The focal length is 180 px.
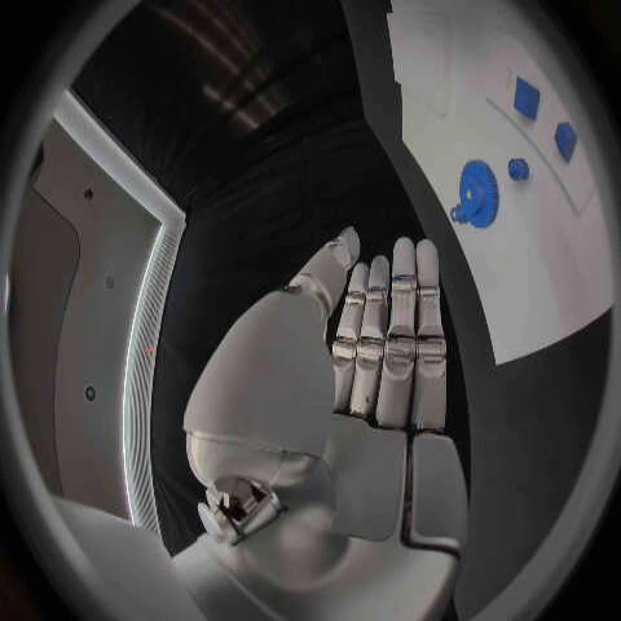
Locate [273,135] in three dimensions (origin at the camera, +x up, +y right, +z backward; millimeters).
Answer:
(1175, -323, -1161)

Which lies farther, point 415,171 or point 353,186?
point 353,186

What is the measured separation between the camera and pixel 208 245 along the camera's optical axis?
120.9 cm

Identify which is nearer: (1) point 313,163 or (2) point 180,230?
(1) point 313,163

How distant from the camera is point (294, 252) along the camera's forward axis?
2.945 feet

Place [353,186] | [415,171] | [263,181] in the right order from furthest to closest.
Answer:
[263,181] > [353,186] > [415,171]

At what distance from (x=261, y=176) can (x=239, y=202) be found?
0.788 feet

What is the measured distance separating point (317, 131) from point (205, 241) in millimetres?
1178

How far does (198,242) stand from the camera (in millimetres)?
1283

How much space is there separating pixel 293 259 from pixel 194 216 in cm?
136.0

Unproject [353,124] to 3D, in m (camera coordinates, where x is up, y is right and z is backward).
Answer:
(1.147, 0.320, -1.034)

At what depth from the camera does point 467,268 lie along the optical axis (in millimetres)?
195

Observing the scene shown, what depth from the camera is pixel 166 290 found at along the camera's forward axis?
3.940ft

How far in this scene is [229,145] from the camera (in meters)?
1.143

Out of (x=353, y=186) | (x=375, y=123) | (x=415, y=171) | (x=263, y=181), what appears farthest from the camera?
(x=263, y=181)

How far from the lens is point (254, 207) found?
1120mm

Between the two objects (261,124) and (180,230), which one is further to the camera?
(180,230)

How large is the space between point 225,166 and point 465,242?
178.4 cm

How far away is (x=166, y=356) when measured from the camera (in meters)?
1.076

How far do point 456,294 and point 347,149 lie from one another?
1126 mm

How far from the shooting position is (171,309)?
1194mm

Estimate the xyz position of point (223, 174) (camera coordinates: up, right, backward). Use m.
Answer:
(1.028, -0.837, -1.326)

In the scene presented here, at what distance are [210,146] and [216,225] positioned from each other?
23.51 inches
